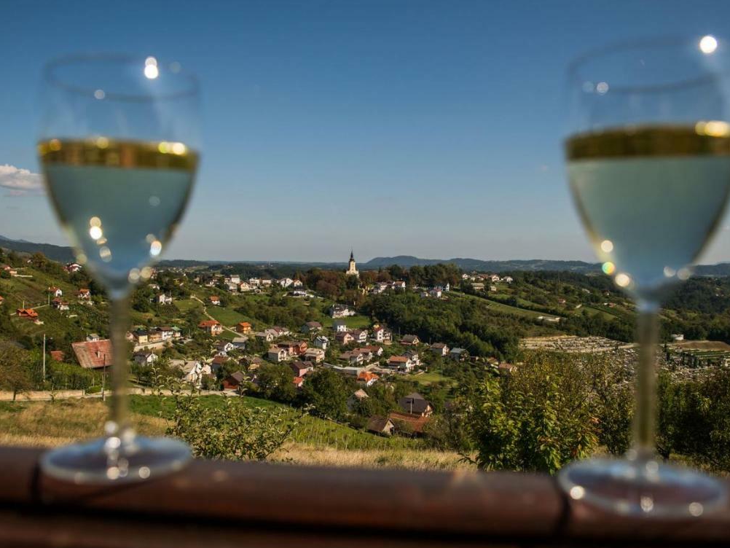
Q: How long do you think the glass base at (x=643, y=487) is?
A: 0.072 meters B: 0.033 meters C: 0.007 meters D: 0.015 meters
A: A
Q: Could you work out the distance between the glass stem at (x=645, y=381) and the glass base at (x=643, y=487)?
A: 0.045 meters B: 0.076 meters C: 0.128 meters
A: A
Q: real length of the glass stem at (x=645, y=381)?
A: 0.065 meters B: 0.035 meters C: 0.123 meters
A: A
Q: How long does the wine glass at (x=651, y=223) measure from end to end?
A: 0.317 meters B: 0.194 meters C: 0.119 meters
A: B
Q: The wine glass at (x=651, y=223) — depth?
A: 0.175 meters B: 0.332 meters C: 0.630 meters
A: B
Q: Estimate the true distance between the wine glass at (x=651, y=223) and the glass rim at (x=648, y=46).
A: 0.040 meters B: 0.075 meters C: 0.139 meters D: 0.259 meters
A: B
